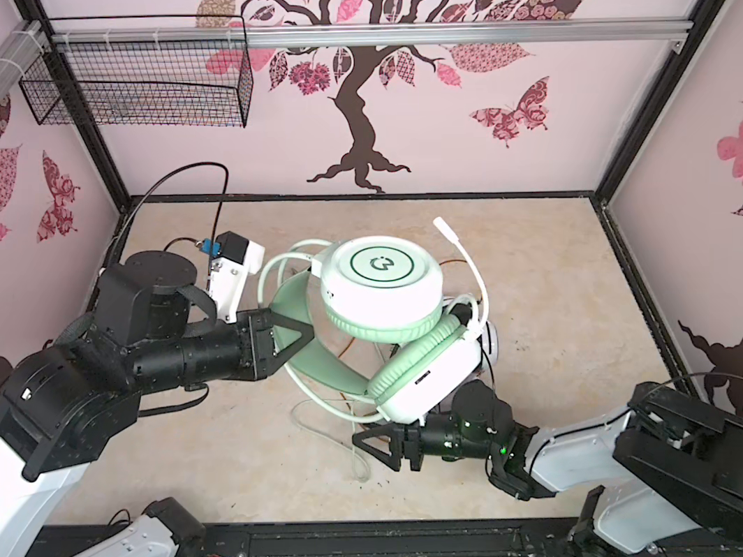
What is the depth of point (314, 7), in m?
0.923
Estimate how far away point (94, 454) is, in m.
0.395
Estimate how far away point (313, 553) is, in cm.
77.2
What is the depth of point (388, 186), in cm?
124.5
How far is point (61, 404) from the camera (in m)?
0.359
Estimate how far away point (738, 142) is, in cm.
86.0
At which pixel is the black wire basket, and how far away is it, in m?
(212, 86), 0.825 m
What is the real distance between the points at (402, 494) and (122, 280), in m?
0.632
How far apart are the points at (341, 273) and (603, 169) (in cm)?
107.4
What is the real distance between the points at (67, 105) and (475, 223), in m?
0.916
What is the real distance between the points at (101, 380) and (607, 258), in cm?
106.8
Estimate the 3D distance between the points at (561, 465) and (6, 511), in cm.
55.4
